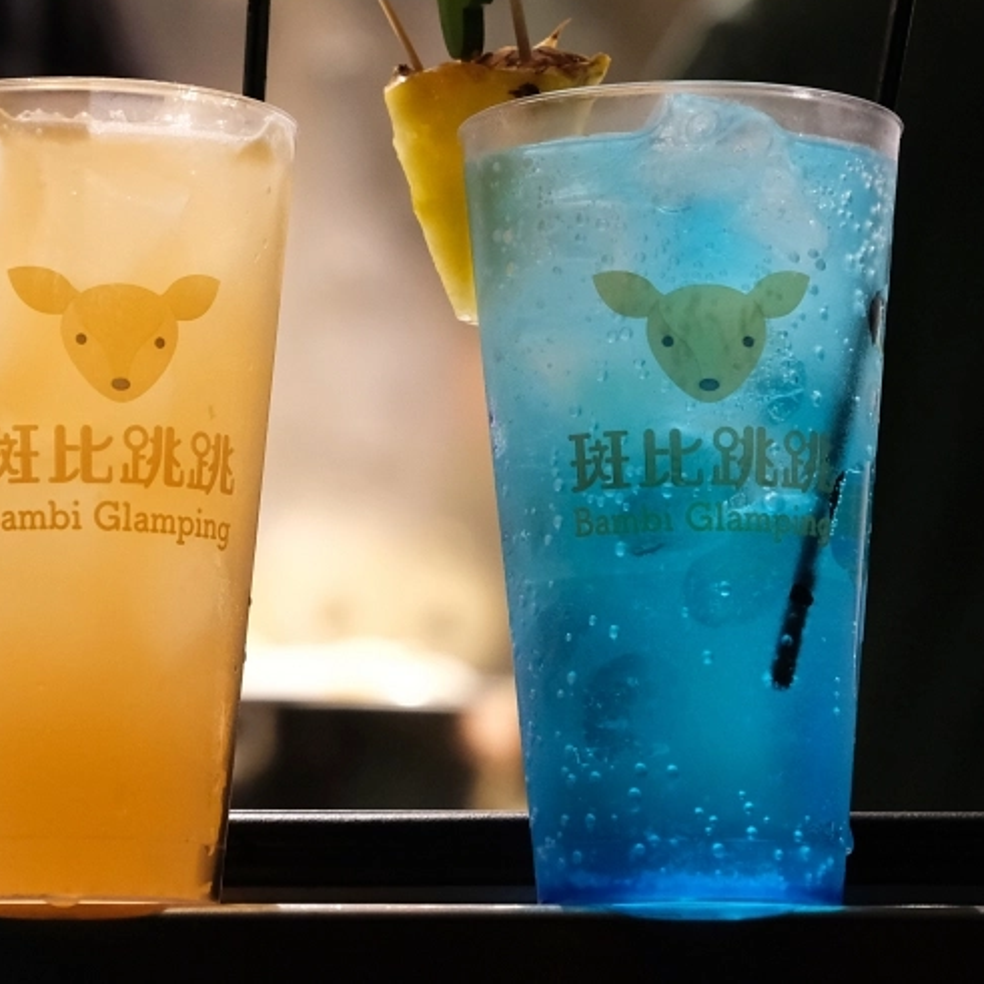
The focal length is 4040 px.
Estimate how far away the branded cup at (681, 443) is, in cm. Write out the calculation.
Endpoints: (681, 81), (681, 904)
True size ≈ 17.1 cm
Apparent size = 904 - 81 = 823 px
Depth = focal length · true size / apparent size = 4040 · 17.1 / 823 = 83.9 cm
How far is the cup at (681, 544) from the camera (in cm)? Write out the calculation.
Endpoints: (681, 79), (681, 907)
True size ≈ 17.1 cm
Apparent size = 907 - 79 = 828 px
Depth = focal length · true size / apparent size = 4040 · 17.1 / 828 = 83.4 cm
